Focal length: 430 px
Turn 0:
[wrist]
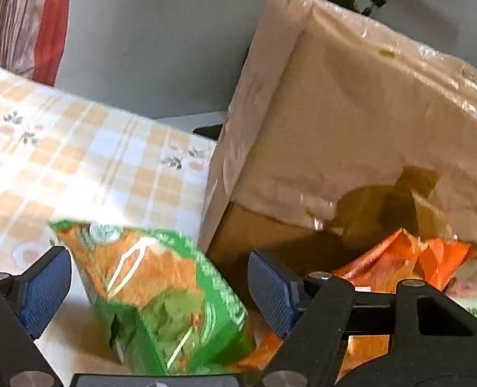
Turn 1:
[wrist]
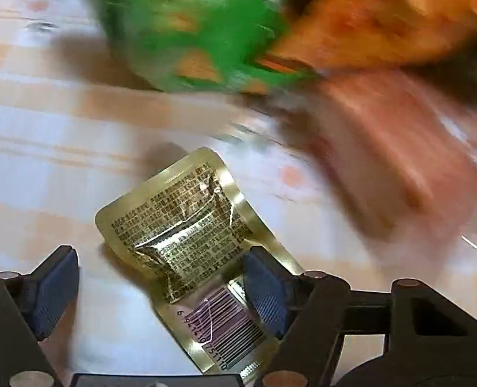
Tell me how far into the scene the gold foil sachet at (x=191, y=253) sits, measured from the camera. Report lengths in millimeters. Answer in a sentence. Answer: The distance between the camera and the gold foil sachet at (x=191, y=253) comes out to 158 mm.
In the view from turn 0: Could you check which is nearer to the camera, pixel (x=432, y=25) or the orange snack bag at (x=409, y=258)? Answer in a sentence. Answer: Checking pixel (x=432, y=25) against the orange snack bag at (x=409, y=258), the one with less depth is the orange snack bag at (x=409, y=258).
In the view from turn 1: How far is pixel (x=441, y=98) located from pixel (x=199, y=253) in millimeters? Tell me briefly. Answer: Pixel (x=441, y=98) and pixel (x=199, y=253) are 131 mm apart.
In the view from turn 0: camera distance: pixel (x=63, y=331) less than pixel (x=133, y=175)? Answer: yes
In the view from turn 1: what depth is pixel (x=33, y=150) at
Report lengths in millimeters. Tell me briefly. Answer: The camera is separated from pixel (x=33, y=150) by 185 mm.
